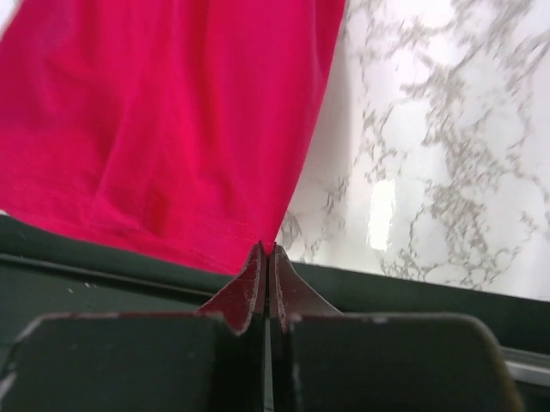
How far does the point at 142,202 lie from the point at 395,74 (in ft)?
0.55

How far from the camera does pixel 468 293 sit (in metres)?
0.20

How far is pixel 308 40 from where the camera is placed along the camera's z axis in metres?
0.18

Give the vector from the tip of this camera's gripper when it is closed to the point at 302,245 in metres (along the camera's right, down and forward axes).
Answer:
(0.021, 0.004, 0.064)

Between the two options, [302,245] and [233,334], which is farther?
[302,245]

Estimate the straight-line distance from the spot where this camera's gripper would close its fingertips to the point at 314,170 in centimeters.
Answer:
7.7

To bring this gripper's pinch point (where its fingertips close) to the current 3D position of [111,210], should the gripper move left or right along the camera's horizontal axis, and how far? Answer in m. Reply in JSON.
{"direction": "left", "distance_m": 0.096}

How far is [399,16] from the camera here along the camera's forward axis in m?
0.19

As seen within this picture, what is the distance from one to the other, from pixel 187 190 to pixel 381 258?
12.4 cm

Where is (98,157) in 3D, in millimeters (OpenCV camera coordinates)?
(-111, -31, 211)

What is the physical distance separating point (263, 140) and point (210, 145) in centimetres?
3.3

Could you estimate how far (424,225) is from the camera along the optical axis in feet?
0.65

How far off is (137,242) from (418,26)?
20.8 centimetres

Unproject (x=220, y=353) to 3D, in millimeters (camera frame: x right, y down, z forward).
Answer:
(-6, 17, 38)

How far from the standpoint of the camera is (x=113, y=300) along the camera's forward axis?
9.35 inches

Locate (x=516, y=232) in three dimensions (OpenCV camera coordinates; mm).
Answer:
(139, 15, 190)

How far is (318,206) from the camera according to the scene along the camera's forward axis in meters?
0.21

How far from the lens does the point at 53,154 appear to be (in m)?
0.21

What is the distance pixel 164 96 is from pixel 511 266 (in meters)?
0.23

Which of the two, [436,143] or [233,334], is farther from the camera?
[436,143]

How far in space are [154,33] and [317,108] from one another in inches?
4.45

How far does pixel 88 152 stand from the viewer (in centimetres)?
21.1

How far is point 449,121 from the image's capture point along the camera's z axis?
191mm

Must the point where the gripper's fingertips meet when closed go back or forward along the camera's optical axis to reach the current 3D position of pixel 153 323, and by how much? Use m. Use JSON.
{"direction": "back", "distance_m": 0.115}
